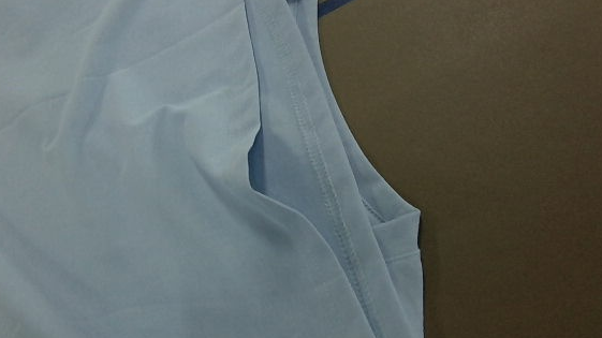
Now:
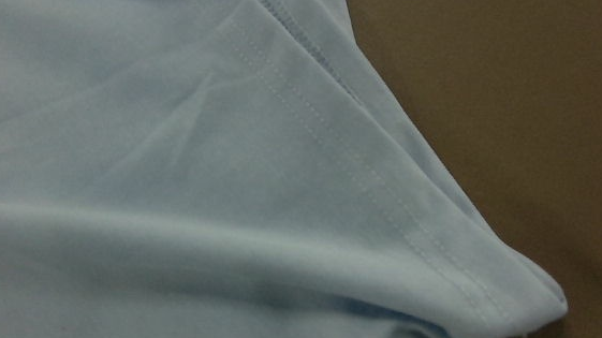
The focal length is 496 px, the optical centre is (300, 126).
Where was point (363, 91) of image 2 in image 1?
out of view
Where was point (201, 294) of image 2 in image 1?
out of view
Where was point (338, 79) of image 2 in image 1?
out of view
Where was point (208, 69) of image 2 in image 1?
[301, 325]
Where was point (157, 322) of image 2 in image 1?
out of view
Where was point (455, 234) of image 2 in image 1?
out of view
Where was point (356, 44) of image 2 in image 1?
out of view
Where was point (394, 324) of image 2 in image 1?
out of view
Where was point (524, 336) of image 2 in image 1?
out of view
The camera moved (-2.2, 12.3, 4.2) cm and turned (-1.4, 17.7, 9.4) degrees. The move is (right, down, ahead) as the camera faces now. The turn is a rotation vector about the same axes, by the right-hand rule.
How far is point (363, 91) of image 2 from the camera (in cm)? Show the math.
Same point in image 1: out of view, so can't triangulate
Depth by eye ≈ 18.7 cm
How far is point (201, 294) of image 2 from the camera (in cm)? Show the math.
Same point in image 1: out of view, so can't triangulate
Depth by eye ≈ 17.7 cm
